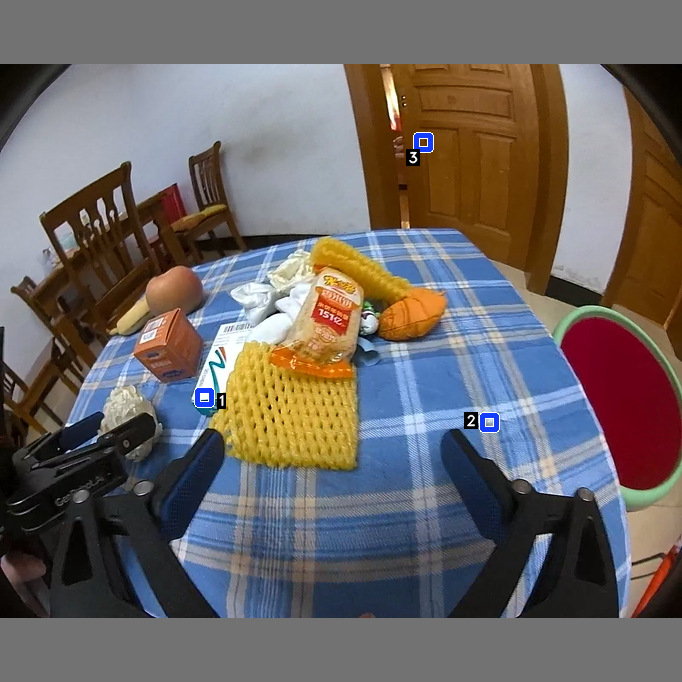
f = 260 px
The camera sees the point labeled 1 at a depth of 169 millimeters.
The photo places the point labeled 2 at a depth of 145 millimeters.
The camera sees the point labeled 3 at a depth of 1058 millimeters.
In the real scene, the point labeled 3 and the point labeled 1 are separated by 1629 millimeters, point to point.
